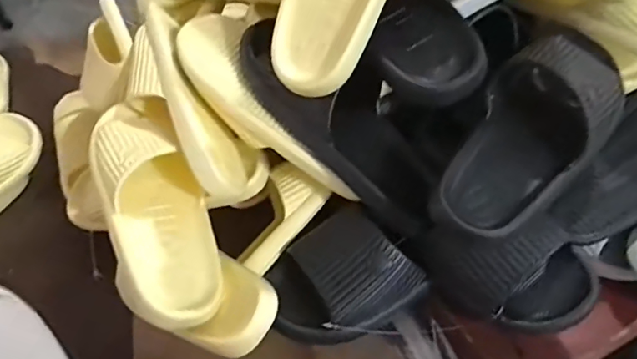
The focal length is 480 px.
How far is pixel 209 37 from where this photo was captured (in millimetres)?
515

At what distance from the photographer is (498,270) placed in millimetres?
423

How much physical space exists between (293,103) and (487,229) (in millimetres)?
209

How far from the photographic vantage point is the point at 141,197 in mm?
516

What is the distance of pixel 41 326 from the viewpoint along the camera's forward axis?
37.5 cm

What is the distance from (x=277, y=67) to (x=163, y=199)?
0.19 meters

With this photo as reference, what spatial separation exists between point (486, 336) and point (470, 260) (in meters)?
0.09

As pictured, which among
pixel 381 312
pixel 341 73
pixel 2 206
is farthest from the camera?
pixel 2 206

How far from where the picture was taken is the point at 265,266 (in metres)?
0.51

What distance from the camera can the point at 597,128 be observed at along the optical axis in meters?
0.42

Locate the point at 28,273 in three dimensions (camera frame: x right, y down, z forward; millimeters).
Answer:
(-344, 111, 576)

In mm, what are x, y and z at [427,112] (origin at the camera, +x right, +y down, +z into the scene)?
(112, -69, 495)

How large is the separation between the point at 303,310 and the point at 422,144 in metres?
0.21

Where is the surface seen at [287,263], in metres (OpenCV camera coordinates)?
(-0.033, 0.089, 0.512)

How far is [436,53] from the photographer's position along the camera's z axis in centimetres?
42.7

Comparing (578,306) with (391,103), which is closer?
(578,306)

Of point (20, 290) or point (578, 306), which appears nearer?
point (578, 306)

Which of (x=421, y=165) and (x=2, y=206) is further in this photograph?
(x=2, y=206)

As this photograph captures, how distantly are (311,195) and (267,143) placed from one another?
0.256 feet

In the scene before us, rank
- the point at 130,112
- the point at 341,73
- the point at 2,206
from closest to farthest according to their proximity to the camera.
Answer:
the point at 341,73, the point at 130,112, the point at 2,206

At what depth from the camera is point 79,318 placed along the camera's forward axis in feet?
1.76

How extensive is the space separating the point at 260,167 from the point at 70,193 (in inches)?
9.97

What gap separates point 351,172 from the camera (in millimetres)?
458
